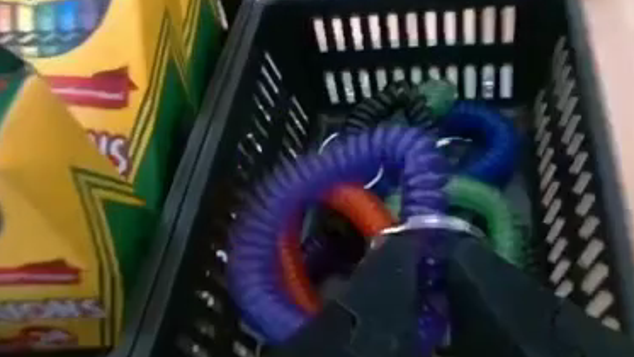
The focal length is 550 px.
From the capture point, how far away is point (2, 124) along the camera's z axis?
0.389ft

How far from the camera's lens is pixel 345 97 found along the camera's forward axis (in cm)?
22.6

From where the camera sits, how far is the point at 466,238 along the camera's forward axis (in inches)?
3.85

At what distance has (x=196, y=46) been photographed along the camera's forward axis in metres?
0.200

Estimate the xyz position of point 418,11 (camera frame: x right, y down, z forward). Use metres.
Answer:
(0.037, -0.060, 0.192)

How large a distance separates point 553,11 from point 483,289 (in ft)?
0.455

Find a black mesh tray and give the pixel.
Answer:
(592,147)

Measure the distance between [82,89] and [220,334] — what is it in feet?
0.282

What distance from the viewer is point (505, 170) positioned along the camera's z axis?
18.8 centimetres

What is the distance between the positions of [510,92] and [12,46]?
0.172 metres

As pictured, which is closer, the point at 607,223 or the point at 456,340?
the point at 456,340

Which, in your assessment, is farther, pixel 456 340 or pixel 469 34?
pixel 469 34

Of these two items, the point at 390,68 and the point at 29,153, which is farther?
the point at 390,68

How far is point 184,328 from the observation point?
14.4 cm

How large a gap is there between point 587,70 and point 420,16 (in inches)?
2.55

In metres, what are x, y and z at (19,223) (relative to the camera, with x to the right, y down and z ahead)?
(-0.066, 0.010, 0.131)

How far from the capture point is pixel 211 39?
0.691ft

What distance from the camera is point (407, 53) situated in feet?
0.676
